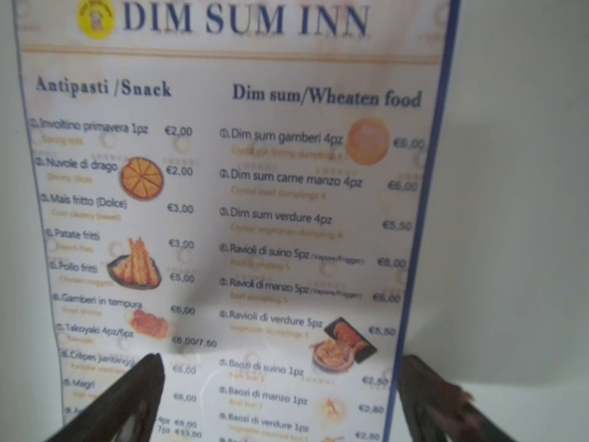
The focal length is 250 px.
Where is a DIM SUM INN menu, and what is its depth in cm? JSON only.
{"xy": [235, 122], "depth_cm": 8.1}
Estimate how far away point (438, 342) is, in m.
0.088
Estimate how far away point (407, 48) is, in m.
0.072
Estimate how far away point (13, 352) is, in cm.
10.8
